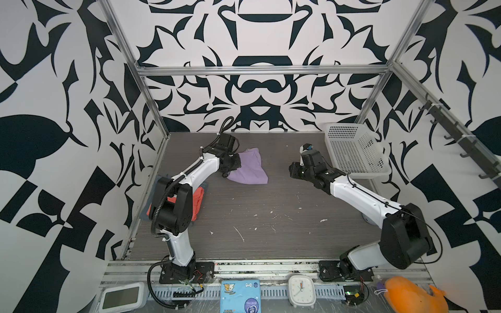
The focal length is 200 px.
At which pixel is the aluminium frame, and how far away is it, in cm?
(391, 69), 91.4 cm
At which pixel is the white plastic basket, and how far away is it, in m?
(354, 151), 1.139 m
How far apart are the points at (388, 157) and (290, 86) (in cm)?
59.9
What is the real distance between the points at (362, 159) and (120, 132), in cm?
121.7
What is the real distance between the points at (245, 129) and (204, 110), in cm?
28.3
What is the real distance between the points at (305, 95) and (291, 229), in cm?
70.4
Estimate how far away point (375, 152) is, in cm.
104.7
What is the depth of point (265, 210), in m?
0.92
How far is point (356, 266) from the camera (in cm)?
63.0
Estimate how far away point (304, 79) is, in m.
1.02
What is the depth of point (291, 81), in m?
1.02
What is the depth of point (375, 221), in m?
0.49
